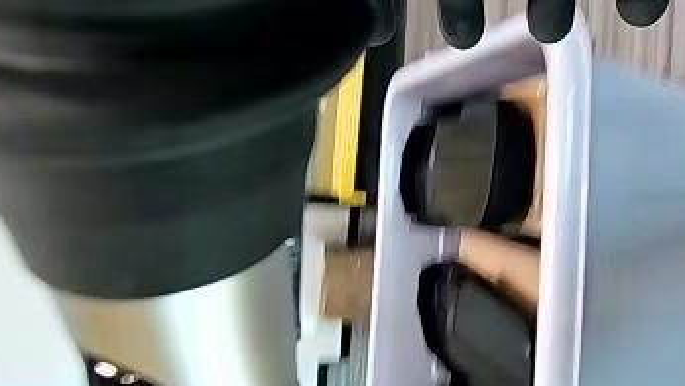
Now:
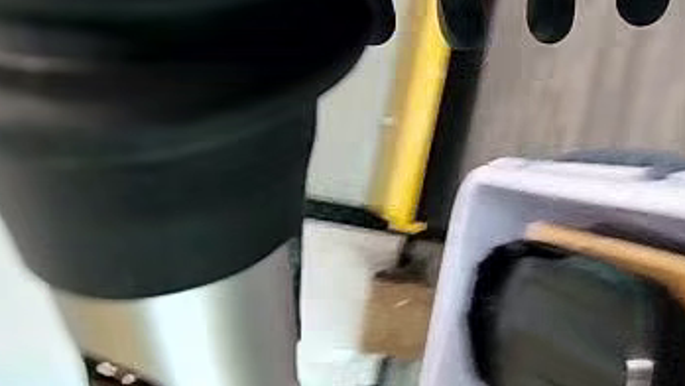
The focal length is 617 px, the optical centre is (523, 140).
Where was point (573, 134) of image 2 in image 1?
hidden
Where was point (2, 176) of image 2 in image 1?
on the gripper
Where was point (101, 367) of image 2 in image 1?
on the gripper
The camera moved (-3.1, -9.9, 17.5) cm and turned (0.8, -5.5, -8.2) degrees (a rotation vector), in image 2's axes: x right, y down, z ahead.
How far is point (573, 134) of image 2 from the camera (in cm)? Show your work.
In image 1: hidden, so can't triangulate
Depth by eye: about 116.7 cm
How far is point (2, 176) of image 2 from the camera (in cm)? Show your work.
In image 1: it moves with the camera, so can't triangulate
Depth by eye: about 5.5 cm
